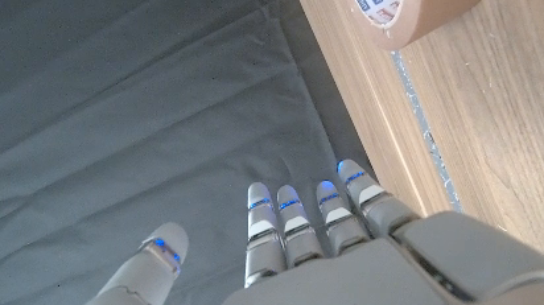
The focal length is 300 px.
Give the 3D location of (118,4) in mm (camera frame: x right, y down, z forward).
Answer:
(-272, -239, 592)

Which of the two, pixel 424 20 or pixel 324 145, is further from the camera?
pixel 324 145

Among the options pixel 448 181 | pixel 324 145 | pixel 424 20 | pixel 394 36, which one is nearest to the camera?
pixel 424 20

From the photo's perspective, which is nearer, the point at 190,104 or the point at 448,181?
the point at 448,181

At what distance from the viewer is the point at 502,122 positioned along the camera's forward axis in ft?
0.631

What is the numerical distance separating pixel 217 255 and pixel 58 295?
1.063 ft

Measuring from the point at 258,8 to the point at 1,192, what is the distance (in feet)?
1.913

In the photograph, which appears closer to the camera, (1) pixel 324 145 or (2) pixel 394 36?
(2) pixel 394 36

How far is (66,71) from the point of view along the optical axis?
60.2 centimetres

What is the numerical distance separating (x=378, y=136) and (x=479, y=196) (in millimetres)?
214

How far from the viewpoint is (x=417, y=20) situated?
6.34 inches

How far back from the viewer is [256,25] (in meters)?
0.580

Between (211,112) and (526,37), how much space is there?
50.5cm

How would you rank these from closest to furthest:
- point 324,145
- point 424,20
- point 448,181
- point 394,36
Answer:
1. point 424,20
2. point 394,36
3. point 448,181
4. point 324,145

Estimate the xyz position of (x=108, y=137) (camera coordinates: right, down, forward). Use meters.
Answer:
(-0.307, -0.021, 0.603)

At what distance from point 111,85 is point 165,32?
0.136 metres

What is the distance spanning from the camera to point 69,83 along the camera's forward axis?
60.3 centimetres

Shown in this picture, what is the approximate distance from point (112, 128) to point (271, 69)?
31.8cm

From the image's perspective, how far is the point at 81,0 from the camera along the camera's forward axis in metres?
0.595

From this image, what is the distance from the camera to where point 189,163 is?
0.599 metres

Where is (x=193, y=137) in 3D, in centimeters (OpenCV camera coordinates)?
(-14.9, -2.3, 59.7)

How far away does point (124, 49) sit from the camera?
595mm

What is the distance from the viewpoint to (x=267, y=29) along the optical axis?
1.900 ft
